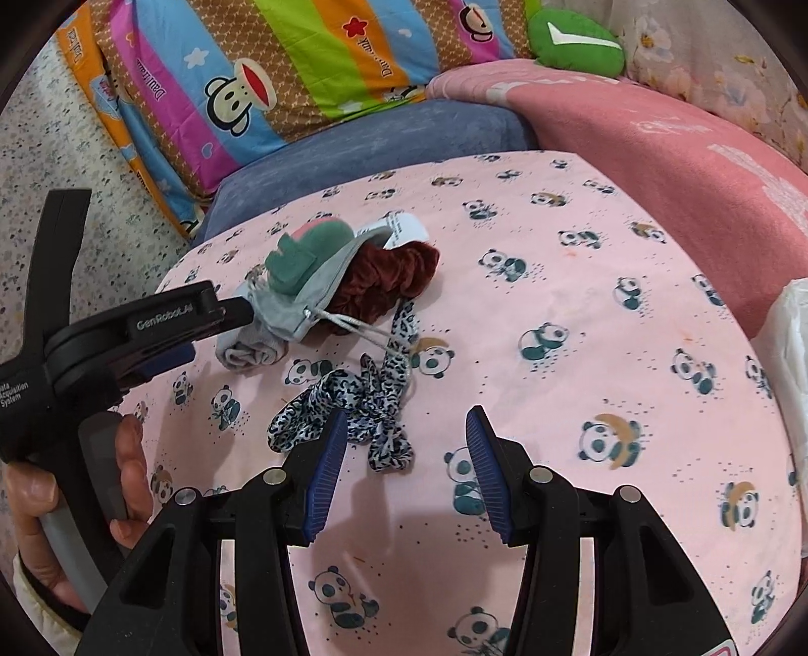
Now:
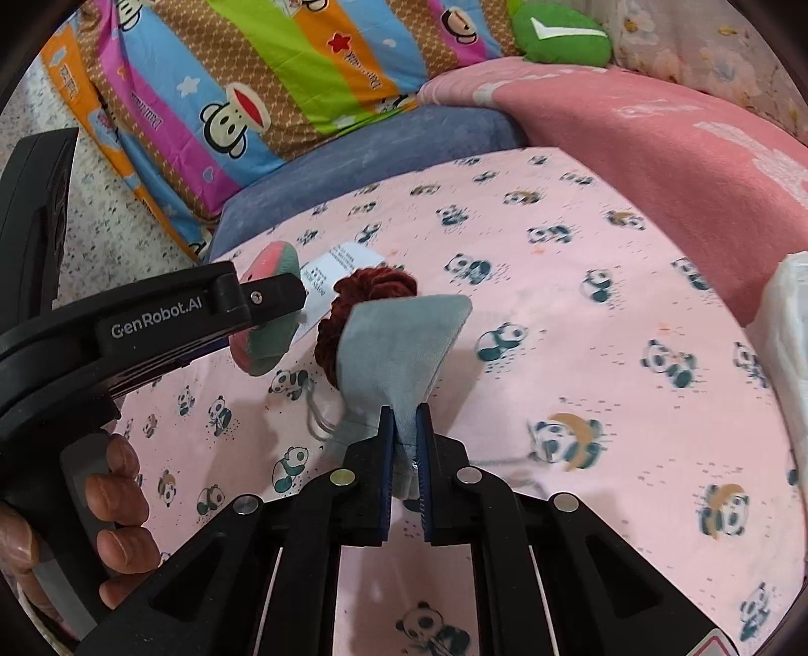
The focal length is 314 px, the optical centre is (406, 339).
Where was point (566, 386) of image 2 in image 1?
[608, 388]
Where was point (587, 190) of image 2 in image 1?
[609, 199]
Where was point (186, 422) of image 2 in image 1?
[183, 412]
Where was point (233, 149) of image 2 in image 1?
[235, 126]
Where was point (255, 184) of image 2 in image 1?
[255, 164]
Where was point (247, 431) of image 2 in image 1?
[259, 425]
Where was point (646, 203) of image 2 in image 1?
[657, 216]
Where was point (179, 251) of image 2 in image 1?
[171, 227]
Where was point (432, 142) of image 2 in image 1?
[443, 135]
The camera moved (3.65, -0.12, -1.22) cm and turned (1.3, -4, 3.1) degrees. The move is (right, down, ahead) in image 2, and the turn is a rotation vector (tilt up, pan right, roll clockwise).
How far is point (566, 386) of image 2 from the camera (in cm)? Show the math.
In image 1: (608, 388)
Lens distortion: too large to triangulate
Depth ≈ 14.6 cm
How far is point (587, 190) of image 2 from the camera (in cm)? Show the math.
In image 1: (609, 199)
Lens distortion: too large to triangulate
Depth ≈ 24.5 cm
